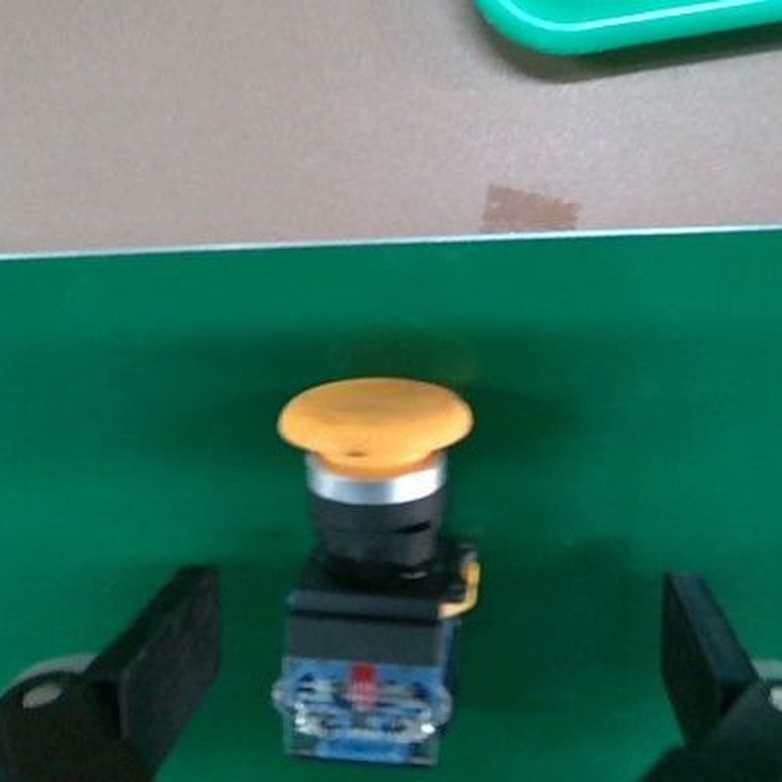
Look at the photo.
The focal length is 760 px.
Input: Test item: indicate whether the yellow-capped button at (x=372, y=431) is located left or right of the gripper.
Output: Left, I think.
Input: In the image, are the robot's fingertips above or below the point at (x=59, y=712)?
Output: The robot's fingertips appear above the point at (x=59, y=712) in the image.
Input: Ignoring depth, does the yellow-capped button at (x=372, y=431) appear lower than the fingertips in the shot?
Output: No.
